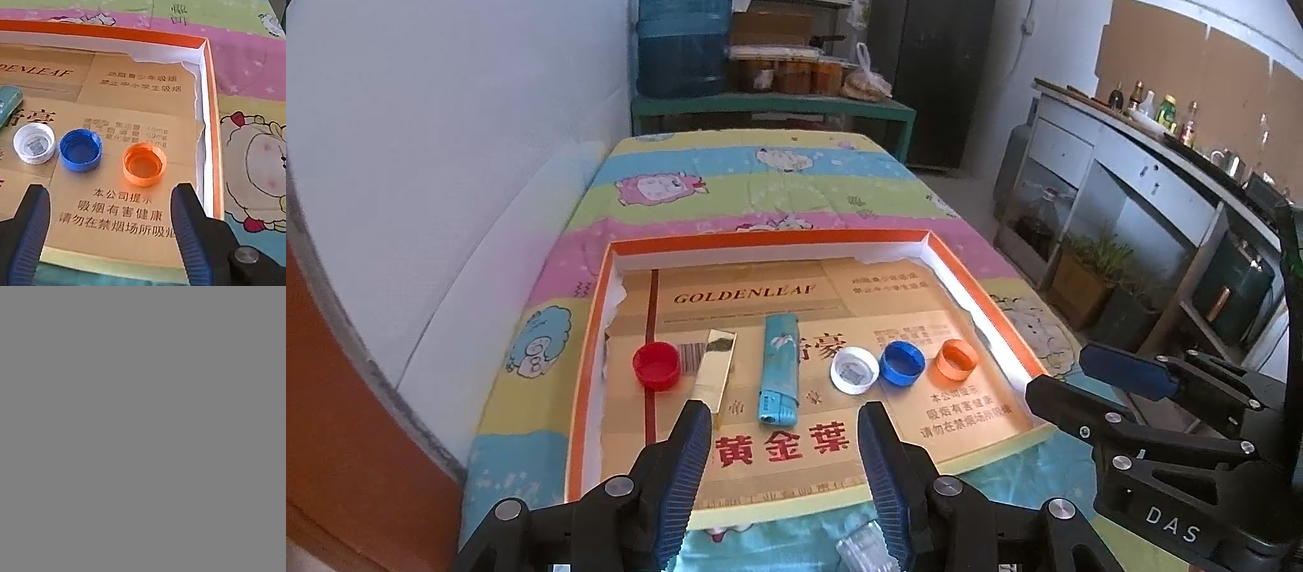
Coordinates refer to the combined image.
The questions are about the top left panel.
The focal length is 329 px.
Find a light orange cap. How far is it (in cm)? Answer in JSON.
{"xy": [143, 164], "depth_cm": 23.5}
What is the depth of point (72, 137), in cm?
24.2
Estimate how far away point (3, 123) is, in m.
0.26
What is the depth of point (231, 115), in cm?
28.4
